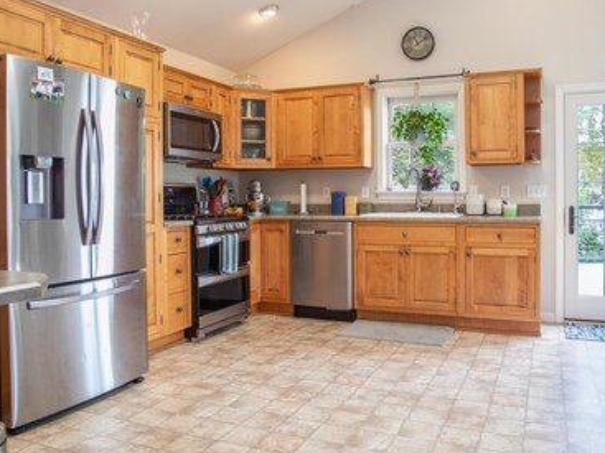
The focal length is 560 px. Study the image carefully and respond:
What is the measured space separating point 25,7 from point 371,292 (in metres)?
3.31

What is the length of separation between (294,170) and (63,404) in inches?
135

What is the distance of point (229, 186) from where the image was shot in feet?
18.7

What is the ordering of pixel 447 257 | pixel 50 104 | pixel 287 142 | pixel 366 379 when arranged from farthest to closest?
pixel 287 142, pixel 447 257, pixel 366 379, pixel 50 104

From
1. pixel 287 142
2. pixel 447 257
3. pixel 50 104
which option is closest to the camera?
pixel 50 104

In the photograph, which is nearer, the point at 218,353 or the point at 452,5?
the point at 218,353

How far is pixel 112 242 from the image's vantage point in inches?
125

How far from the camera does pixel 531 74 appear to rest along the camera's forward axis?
4636 mm

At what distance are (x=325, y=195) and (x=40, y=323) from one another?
11.0 ft

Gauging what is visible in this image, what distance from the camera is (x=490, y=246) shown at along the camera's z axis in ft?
14.5

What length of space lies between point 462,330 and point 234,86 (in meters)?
3.10

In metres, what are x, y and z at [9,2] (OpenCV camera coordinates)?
(-1.50, -1.15, 2.88)

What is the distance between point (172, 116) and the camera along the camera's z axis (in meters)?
4.23

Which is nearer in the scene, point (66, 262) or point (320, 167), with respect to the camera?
point (66, 262)

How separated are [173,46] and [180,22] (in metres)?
0.38

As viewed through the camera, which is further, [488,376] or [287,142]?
[287,142]

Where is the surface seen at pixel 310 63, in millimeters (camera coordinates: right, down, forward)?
(88, -1667, 5638)

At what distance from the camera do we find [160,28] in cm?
464

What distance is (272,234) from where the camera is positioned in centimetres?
519

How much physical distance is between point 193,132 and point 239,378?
2.04m

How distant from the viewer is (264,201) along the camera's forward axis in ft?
19.1

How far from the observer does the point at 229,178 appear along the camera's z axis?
5.78m

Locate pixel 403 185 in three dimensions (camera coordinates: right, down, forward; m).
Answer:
(0.99, -0.41, 5.39)
